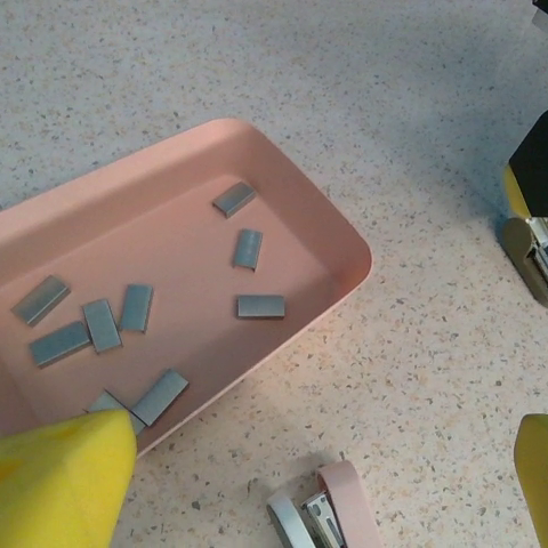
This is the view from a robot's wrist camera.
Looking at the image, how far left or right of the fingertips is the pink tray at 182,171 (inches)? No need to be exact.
3 in to the left, approximately.
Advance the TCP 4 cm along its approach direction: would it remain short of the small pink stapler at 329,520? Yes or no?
yes
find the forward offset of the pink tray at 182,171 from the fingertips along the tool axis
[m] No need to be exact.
Approximately 0.19 m.
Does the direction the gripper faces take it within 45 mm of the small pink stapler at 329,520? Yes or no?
no
